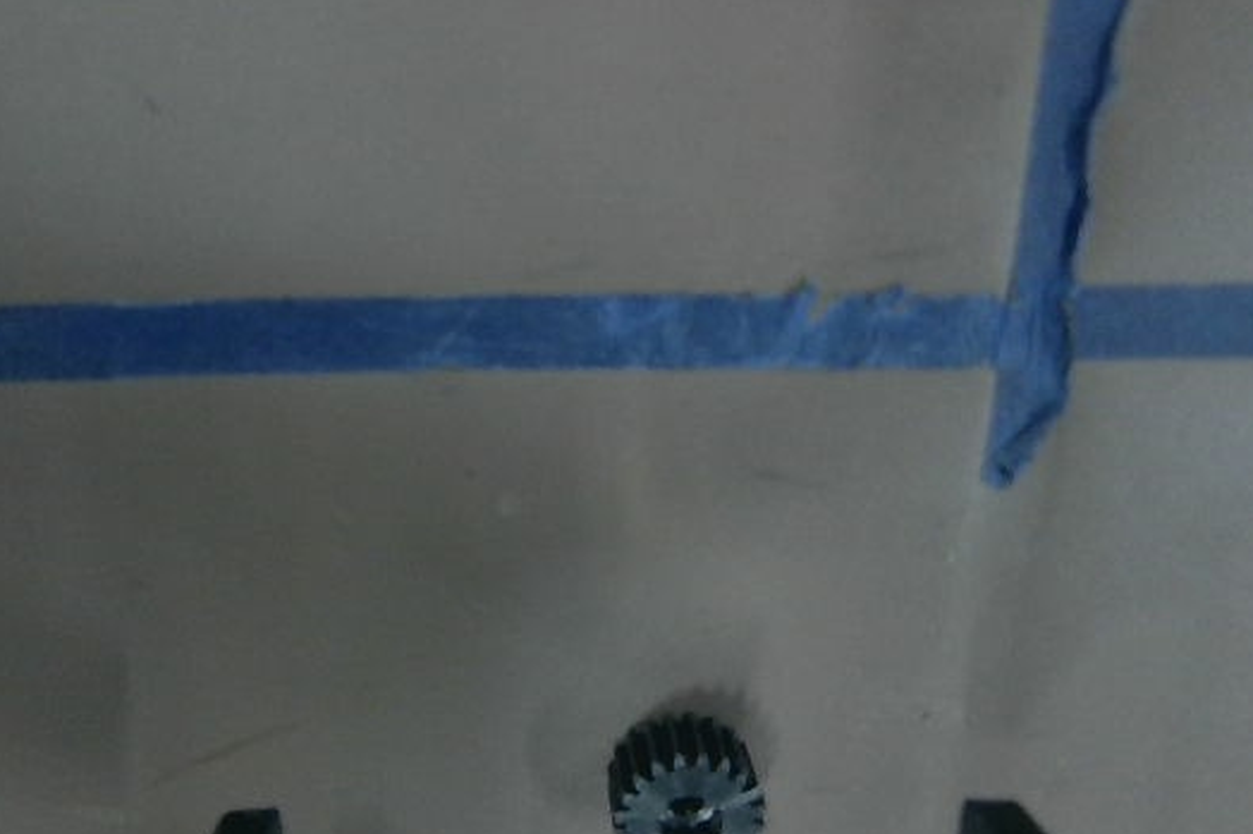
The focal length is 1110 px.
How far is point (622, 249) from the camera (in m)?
0.14
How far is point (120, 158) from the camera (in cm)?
13.5
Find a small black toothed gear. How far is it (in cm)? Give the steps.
Location: (689, 799)
Edge pixels: (610, 808), (759, 786)
Size in the image = √((759 − 610)² + (808 − 786)²) = 151 px
True size ≈ 2.2 cm
Depth = focal length × true size ÷ size in the image = 1110 × 2.2 ÷ 151 = 16.2 cm
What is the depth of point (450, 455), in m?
0.15
